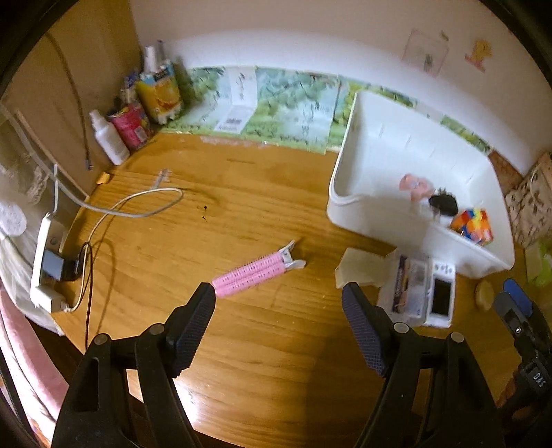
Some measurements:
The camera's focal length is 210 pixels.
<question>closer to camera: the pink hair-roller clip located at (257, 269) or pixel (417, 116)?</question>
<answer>That's the pink hair-roller clip located at (257, 269).</answer>
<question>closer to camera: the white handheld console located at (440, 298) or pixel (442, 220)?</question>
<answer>That's the white handheld console located at (440, 298).</answer>
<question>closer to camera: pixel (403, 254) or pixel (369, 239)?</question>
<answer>That's pixel (403, 254).</answer>
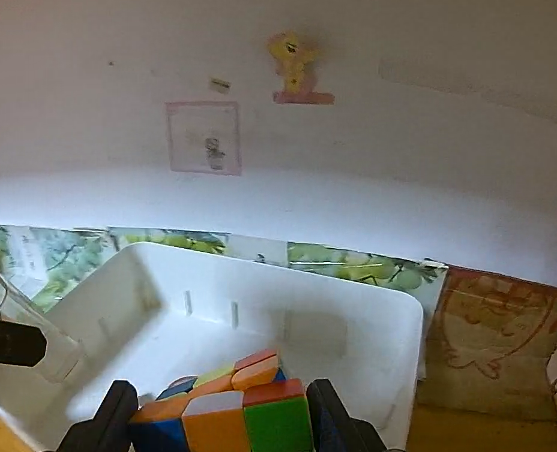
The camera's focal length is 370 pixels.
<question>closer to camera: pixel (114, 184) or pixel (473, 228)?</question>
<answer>That's pixel (473, 228).</answer>
